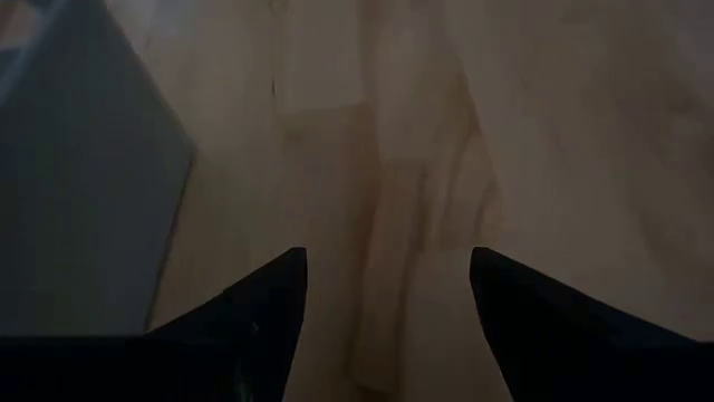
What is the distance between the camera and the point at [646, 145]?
5.7 inches

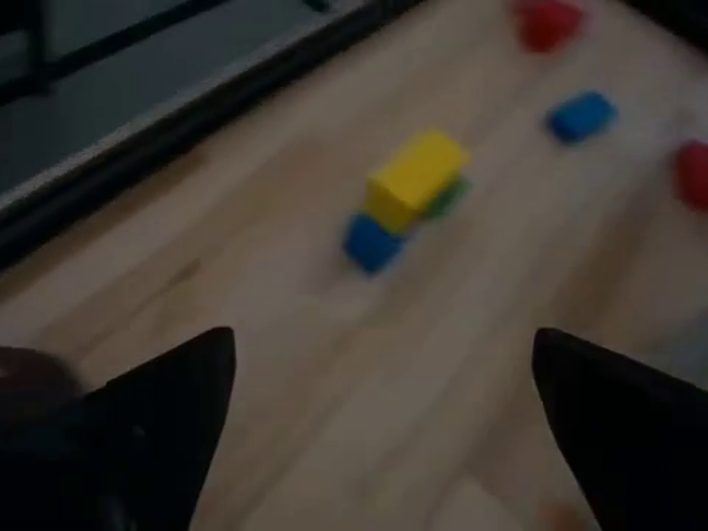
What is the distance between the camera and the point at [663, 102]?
17.9 inches

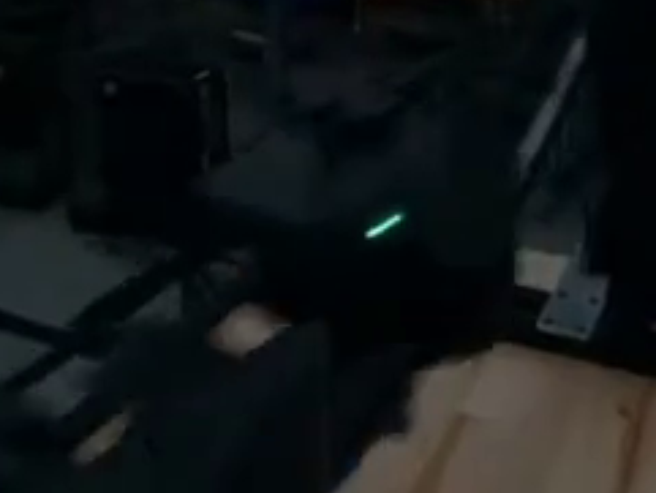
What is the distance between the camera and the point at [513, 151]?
15.9 inches

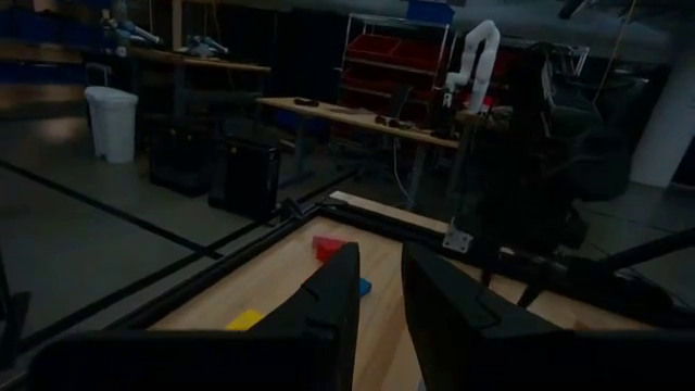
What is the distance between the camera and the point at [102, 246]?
78.1 inches

